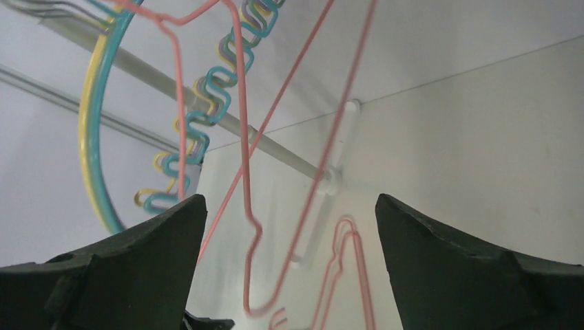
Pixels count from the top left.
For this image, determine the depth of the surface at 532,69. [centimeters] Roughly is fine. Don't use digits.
forty-six centimetres
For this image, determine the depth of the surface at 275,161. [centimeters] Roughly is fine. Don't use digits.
seventy-seven centimetres
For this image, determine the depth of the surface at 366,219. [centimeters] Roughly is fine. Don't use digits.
fifty-five centimetres
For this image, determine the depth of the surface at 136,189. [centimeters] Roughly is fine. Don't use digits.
eighty-nine centimetres
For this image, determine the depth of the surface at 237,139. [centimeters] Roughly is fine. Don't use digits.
ninety centimetres
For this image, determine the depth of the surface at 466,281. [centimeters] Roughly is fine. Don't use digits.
seven centimetres
